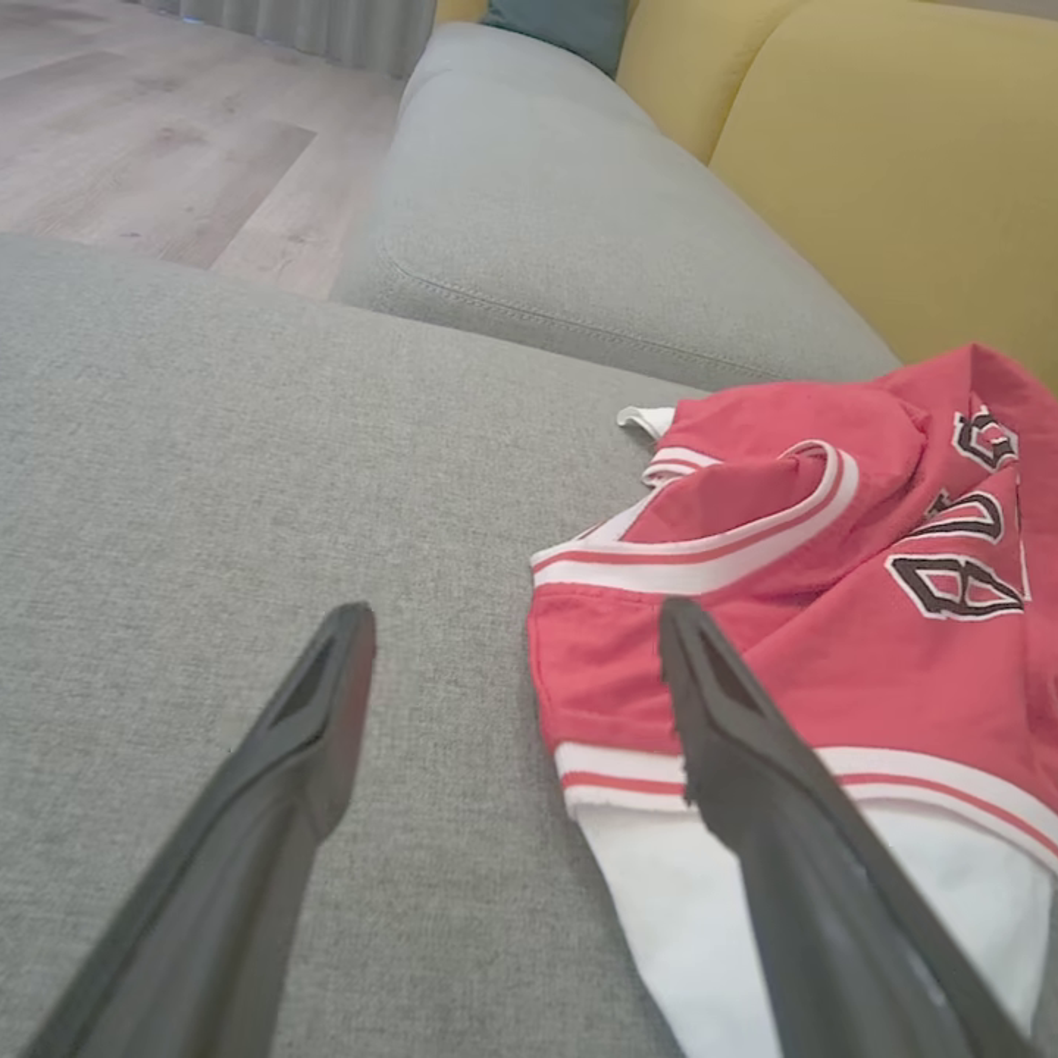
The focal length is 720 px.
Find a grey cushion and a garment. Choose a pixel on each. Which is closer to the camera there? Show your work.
Grey cushion: at (562, 240), depth ≈ 62.2 cm
Garment: at (895, 523), depth ≈ 26.1 cm
Comparison: 26.1 < 62.2
Closer to the camera: garment
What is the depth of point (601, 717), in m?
0.186
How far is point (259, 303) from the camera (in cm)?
36.1
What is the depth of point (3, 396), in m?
0.247
